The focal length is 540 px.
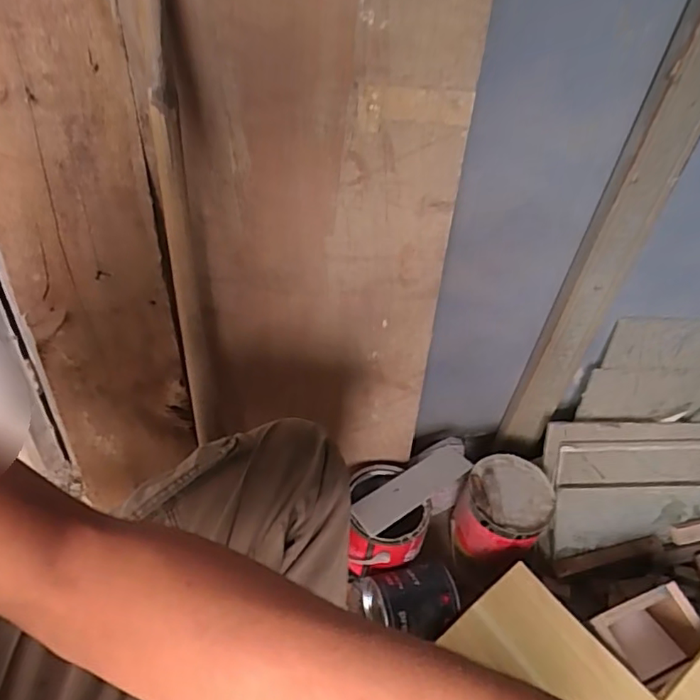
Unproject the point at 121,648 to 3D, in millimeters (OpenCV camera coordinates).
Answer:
(-114, 148, 270)

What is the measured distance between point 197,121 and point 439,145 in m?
0.288

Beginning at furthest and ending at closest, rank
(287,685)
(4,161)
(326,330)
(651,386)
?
(651,386) > (326,330) > (4,161) > (287,685)

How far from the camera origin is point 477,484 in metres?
0.965

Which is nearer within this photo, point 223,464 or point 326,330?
point 223,464

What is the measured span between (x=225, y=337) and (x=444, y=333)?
0.386 meters

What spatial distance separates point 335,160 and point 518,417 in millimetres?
637

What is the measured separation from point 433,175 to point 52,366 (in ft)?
1.846

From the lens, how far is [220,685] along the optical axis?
0.252 m

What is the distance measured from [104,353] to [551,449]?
775mm

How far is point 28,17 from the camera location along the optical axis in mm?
528

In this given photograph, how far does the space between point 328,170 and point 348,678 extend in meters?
0.548

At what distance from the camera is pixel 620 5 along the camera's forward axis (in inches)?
26.17

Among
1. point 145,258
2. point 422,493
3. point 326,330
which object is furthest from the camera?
point 422,493

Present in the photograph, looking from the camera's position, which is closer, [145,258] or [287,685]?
[287,685]

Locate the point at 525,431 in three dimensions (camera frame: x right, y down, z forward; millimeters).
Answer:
(342, 159, 1060)

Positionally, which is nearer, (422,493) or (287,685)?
(287,685)

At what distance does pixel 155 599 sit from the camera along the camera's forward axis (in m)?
0.264

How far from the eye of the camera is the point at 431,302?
800 millimetres

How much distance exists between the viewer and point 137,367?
0.752m

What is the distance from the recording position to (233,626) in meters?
0.255

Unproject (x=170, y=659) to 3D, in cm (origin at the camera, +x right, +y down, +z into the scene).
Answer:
(-8.5, 14.7, 25.8)

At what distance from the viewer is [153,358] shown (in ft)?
2.450
